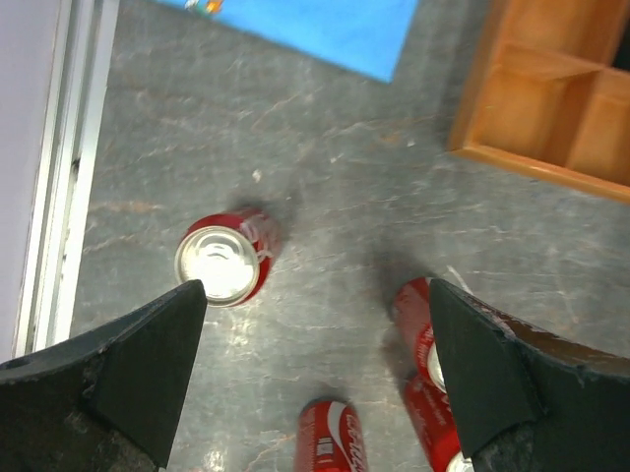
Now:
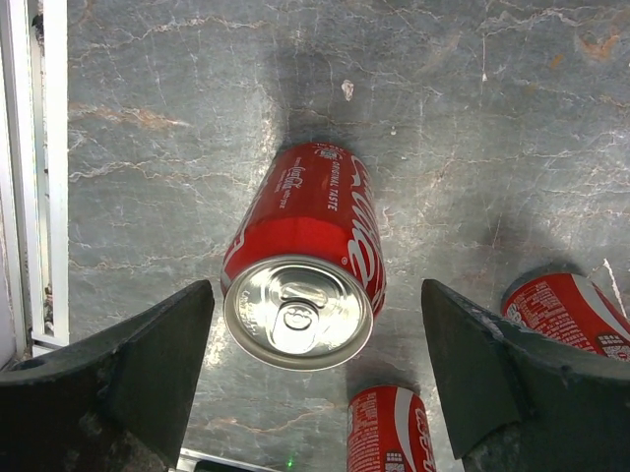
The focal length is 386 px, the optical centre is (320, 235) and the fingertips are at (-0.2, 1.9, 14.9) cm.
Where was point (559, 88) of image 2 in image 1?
[376, 161]
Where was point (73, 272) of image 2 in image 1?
[74, 328]
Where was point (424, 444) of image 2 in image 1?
[352, 434]
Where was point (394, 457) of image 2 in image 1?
[324, 440]
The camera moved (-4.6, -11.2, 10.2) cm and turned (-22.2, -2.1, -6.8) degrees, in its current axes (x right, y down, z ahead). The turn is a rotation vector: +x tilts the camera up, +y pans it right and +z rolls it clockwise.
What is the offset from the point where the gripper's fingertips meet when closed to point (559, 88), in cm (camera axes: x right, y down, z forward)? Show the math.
In image 1: (376, 161)
Lens distortion: small
Corrected for the turn = (376, 161) rotated by (22.2, 2.1, 6.8) degrees = (421, -7)
Disparity in x = 421 - 559 = -138 px
Pixels from centre = 421 - 320 = 101 px
Depth = (focal length * move right - pixels from centre * move ahead) / disparity = (386 * (-4.6) - 101 * 10.2) / (-138) = (-1775.6 - 1030.2) / (-138) = -2805.8 / (-138) = 20.3 cm
Right of the camera ~ 12.7 cm
Down from the camera ~ -7.9 cm
From the fingertips = (right, down, depth) - fingertips = (12.7, -7.9, 20.3) - (-0.2, 1.9, 14.9) = (12.9, -9.8, 5.4) cm
If I closed now, would that point be between the fingertips? no
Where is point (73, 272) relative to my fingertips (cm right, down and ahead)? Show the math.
In image 1: (74, 328)
Lens distortion: small
Corrected for the turn = (74, 328) rotated by (22.2, 2.1, 6.8) degrees = (94, 148)
Disparity in y = 148 - 272 = -124 px
Pixels from centre = 148 - 235 = -87 px
Depth = (focal length * move down - pixels from centre * move ahead) / disparity = (386 * (-11.2) - (-87) * 10.2) / (-124) = (-4323.2 - (-887.4)) / (-124) = -3435.8 / (-124) = 27.7 cm
Right of the camera ~ -18.0 cm
Down from the camera ~ 2.7 cm
From the fingertips = (right, down, depth) - fingertips = (-18.0, 2.7, 27.7) - (-0.2, 1.9, 14.9) = (-17.8, 0.8, 12.8) cm
If I closed now, would that point be between the fingertips? no
